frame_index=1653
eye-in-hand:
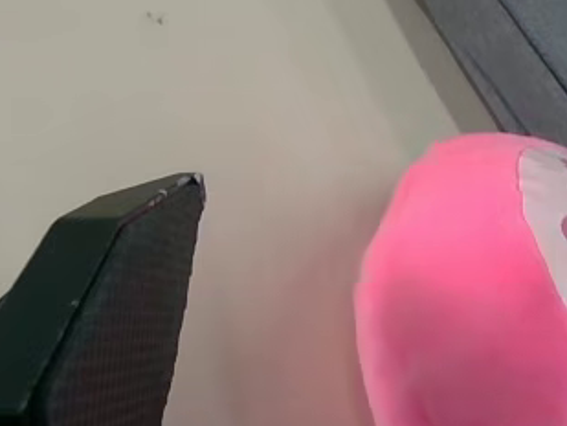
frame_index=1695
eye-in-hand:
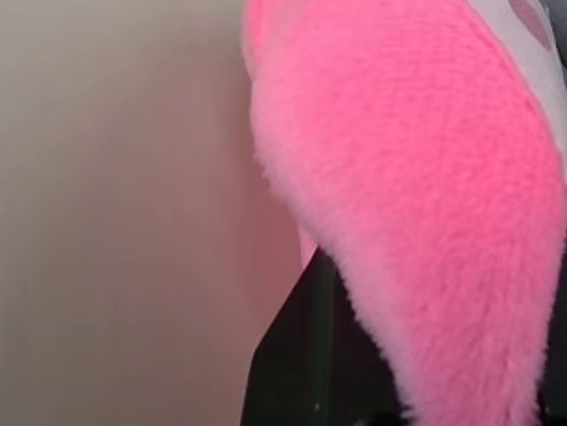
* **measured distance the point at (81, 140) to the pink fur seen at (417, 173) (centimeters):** 8.5
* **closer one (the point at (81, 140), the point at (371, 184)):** point at (371, 184)
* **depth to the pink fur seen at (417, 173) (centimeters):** 6.1
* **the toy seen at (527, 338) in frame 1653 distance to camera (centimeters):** 11.6
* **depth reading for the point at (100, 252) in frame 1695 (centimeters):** 12.2
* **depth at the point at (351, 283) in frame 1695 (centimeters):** 6.2
